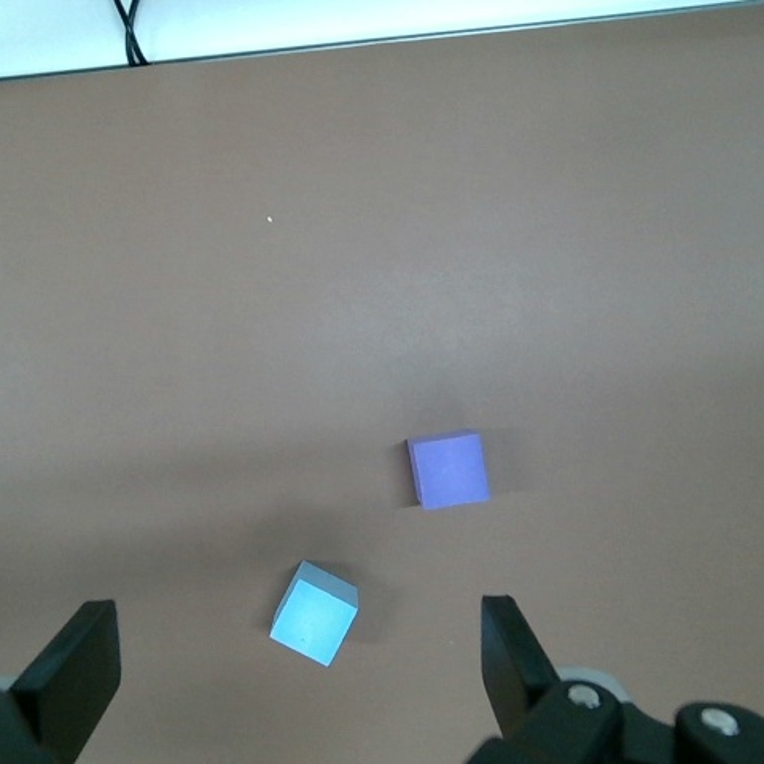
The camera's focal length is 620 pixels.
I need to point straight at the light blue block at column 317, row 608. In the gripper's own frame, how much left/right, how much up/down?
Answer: The alignment correction needed for the light blue block at column 317, row 608 in the end effector's frame is 0.3 inches to the left and 7.2 inches down.
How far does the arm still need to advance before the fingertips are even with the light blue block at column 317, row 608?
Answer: Along the gripper's pointing direction, the light blue block at column 317, row 608 lies ahead of the fingertips by 14.4 inches.
